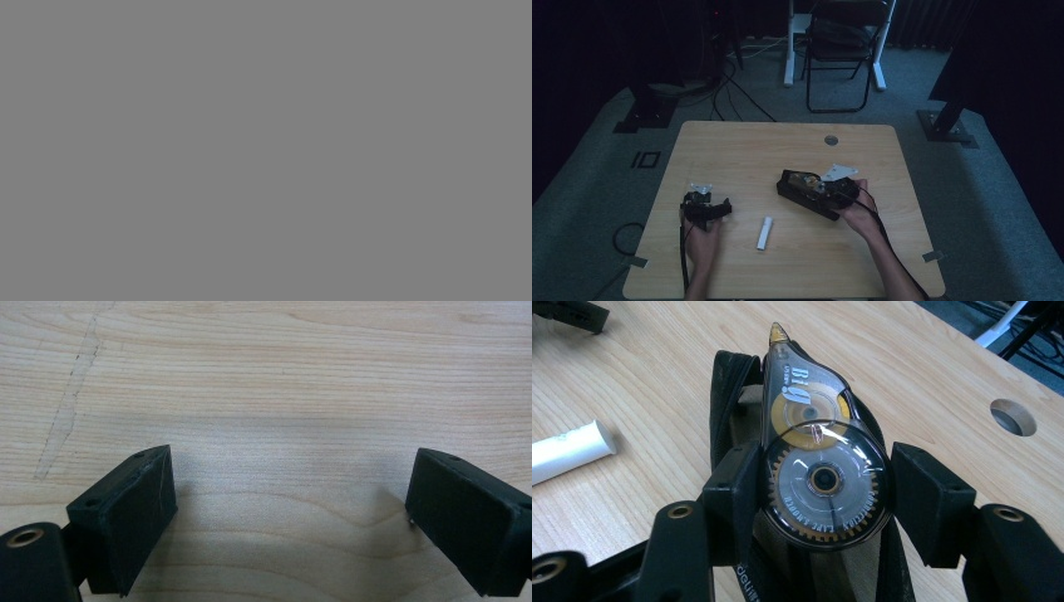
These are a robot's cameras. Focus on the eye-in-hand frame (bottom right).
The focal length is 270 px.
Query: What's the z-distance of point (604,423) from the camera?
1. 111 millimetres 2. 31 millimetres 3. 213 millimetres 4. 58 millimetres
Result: 3
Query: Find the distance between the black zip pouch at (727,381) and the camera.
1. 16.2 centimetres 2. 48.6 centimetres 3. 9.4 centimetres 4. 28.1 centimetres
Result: 1
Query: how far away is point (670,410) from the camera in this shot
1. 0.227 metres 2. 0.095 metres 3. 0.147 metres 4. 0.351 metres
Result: 1
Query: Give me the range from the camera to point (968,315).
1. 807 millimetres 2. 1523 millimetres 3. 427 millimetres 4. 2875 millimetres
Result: 2
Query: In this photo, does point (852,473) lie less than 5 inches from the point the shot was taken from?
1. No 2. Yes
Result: 2
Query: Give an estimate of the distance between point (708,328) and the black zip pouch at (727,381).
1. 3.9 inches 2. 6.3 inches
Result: 2
